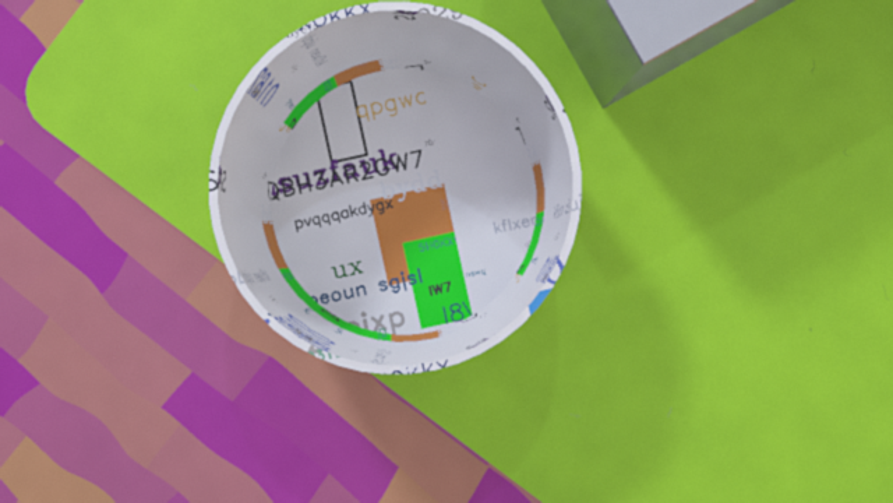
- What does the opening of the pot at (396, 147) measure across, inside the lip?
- ~0.10 m
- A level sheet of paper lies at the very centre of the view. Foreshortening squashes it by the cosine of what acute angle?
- ~1°
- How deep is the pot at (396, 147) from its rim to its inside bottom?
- ~0.05 m
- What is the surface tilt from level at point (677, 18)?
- ~0°
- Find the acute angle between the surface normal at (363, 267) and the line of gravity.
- ~0°
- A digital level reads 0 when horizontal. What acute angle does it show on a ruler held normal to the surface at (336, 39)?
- ~3°
